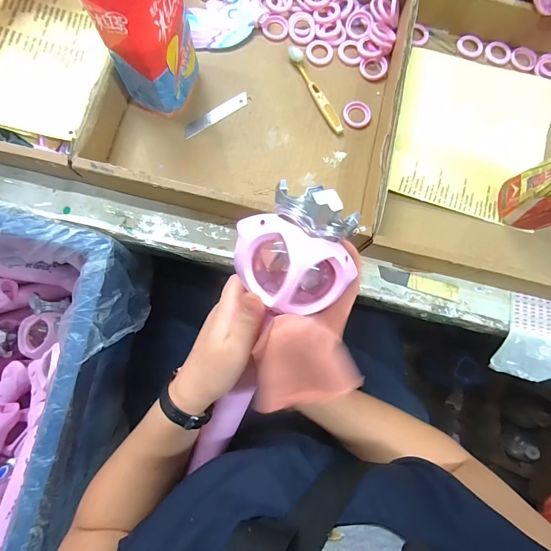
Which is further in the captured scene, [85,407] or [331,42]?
[331,42]

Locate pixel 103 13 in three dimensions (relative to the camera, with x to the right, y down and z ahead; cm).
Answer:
(-15.5, -23.7, 28.9)

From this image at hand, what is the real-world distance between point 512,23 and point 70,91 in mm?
591

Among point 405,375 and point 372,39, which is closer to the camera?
point 372,39

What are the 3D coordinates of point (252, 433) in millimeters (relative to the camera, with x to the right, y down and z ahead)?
(-25, 172, 348)

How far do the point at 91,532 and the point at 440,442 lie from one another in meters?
0.344

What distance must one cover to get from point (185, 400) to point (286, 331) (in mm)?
109

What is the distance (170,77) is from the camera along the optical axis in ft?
1.212

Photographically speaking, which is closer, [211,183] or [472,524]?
[472,524]

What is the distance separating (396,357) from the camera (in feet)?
1.653

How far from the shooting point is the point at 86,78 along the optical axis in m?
0.402

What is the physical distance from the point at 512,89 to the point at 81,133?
555 mm

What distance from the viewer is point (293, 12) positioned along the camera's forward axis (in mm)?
453

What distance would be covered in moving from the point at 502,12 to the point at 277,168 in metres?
0.366

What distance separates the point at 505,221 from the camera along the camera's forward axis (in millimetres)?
412

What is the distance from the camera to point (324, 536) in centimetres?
21.7

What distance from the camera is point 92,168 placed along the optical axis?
1.146ft

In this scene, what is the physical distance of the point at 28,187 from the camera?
39.8 centimetres

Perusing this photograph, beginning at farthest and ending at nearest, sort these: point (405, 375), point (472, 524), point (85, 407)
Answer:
point (405, 375)
point (85, 407)
point (472, 524)

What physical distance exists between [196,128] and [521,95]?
44.3 cm

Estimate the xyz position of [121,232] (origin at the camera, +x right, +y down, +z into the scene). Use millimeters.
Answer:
(-189, -53, 394)

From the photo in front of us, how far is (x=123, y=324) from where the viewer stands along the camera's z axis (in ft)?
1.322

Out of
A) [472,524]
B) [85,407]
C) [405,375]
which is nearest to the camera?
[472,524]
